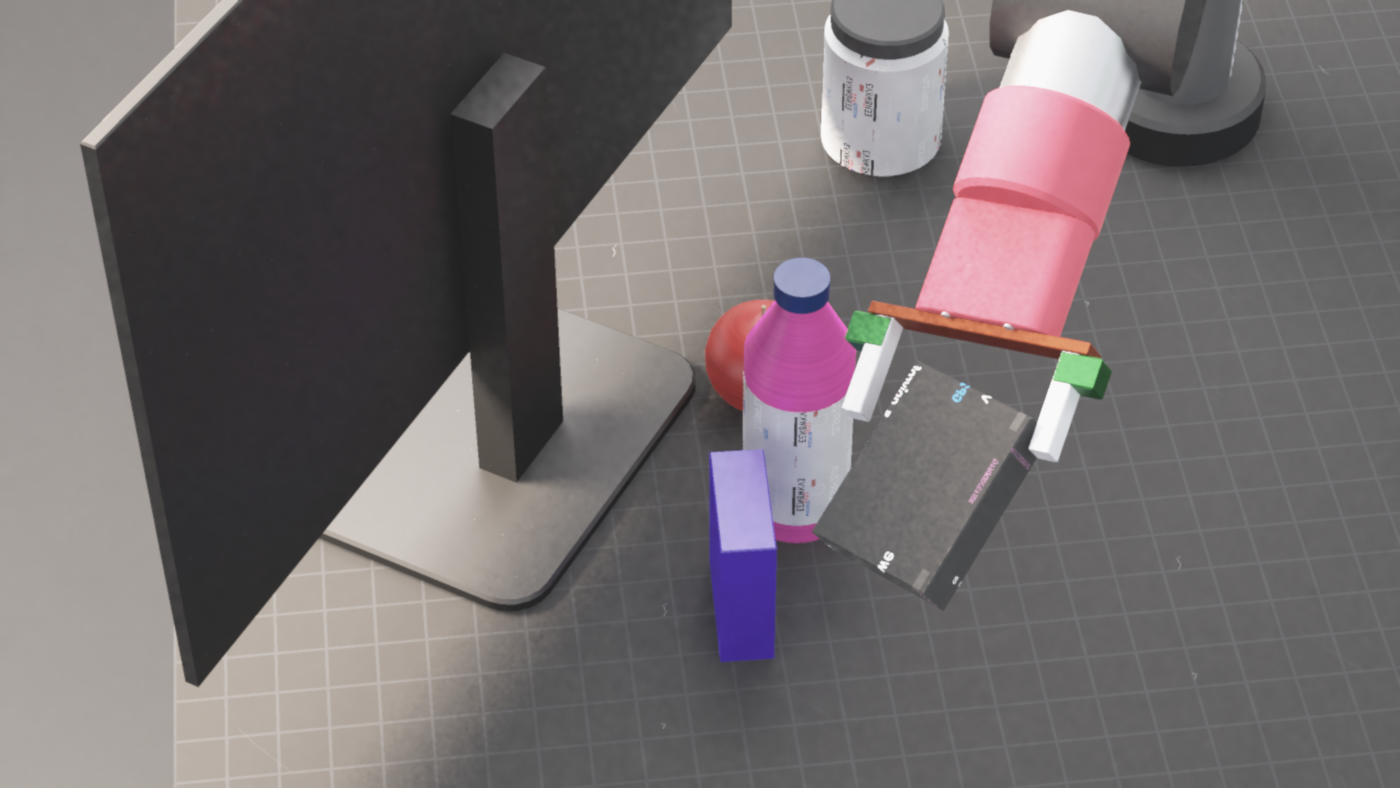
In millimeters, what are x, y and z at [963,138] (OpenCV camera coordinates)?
(170, -165, 2010)

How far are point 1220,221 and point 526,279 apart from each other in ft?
1.621

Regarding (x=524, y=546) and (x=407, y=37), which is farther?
(x=524, y=546)

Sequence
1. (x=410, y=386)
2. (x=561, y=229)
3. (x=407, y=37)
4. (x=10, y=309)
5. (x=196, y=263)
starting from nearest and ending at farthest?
1. (x=196, y=263)
2. (x=407, y=37)
3. (x=410, y=386)
4. (x=561, y=229)
5. (x=10, y=309)

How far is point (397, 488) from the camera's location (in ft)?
5.863

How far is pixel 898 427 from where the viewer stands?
149.1 cm

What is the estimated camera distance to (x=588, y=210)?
1964mm

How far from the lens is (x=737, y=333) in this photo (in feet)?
5.917

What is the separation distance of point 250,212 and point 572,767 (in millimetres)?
382

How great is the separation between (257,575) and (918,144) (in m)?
0.582

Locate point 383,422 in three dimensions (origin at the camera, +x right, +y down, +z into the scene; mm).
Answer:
(-169, 15, 1661)

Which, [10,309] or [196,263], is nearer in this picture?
[196,263]

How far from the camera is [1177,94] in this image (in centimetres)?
197.3

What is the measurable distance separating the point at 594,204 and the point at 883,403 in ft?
0.812

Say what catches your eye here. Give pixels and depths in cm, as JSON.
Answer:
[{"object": "bottle", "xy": [799, 398], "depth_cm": 168.5}, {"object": "jar", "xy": [884, 84], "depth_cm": 192.2}]

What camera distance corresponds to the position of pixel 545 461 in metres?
1.801

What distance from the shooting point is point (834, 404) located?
1697 millimetres

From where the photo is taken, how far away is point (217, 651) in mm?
1574
